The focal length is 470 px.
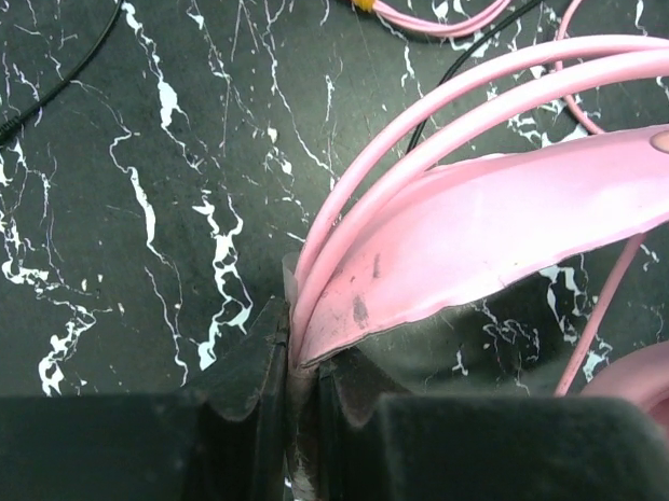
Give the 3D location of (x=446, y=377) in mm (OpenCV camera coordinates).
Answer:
(70, 80, 297)

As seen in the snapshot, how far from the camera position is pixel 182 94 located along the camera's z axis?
11.17 inches

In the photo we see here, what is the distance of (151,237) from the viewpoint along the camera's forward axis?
290 mm

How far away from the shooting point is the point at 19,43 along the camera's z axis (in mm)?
281

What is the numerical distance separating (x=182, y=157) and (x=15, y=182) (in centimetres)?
11.1

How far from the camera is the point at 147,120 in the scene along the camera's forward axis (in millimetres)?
285

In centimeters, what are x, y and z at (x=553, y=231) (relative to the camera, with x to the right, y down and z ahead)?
(4.4, -0.4, 9.7)

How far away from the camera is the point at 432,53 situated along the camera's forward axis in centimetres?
28.3

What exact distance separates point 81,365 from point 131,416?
0.31m

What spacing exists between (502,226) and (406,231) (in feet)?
0.07

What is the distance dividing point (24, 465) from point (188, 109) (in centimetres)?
28.3

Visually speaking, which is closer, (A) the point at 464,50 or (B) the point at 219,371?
(B) the point at 219,371

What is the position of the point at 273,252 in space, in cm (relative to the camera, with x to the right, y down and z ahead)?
(-3.8, 0.1, 29.1)

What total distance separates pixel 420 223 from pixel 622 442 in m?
0.08

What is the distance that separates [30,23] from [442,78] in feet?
0.84

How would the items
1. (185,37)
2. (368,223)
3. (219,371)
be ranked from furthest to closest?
(185,37)
(368,223)
(219,371)

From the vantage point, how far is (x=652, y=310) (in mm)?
295

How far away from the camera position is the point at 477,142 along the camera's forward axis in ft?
0.94

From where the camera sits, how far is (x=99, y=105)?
284 millimetres

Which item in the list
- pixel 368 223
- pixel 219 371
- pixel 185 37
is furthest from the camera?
pixel 185 37

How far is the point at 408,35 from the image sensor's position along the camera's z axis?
0.28m

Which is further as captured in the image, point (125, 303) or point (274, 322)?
point (125, 303)

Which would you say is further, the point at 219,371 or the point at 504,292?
the point at 504,292
